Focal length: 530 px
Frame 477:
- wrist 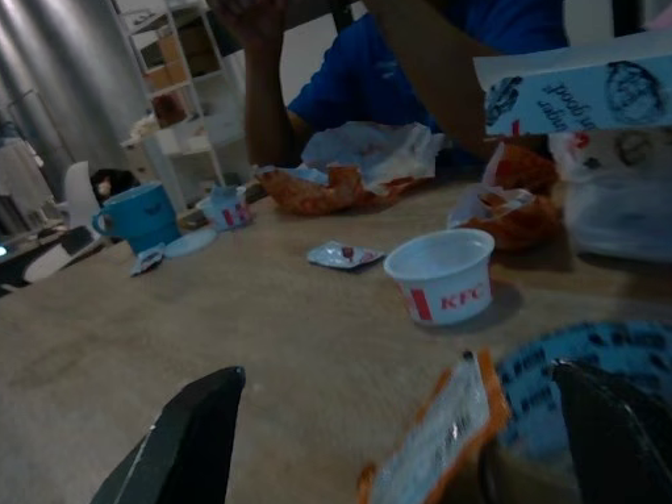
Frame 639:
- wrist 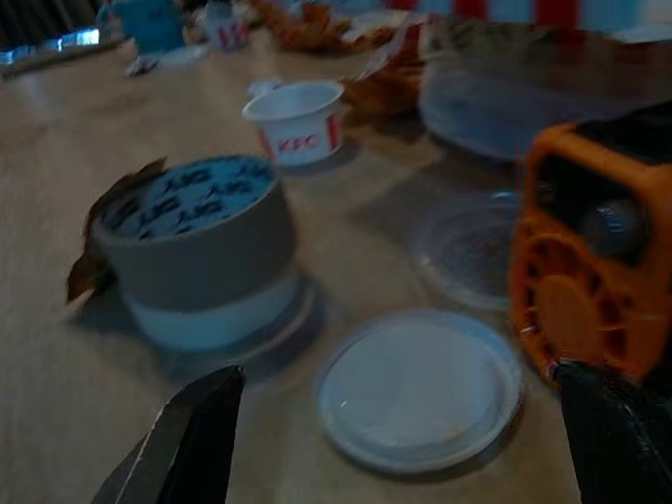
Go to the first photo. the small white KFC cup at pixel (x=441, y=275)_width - 5.5 centimeters
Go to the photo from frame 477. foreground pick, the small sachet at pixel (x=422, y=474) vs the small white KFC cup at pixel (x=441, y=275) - the small sachet
